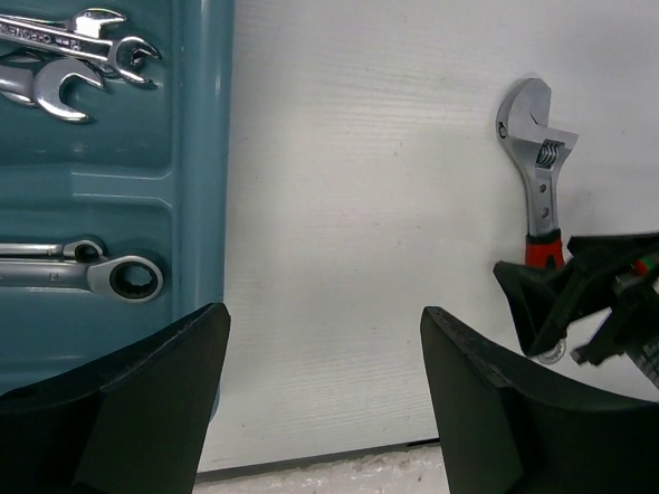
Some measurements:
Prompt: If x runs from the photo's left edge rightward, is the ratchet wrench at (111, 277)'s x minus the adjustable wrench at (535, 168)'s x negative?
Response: Yes

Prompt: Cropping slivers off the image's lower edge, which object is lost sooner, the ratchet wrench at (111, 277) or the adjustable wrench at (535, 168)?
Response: The ratchet wrench

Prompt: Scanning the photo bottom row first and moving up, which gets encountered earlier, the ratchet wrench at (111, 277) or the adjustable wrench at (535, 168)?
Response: The ratchet wrench

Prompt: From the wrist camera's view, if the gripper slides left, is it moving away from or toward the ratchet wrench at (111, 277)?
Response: Toward

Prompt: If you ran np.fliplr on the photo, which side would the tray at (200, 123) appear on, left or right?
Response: Right

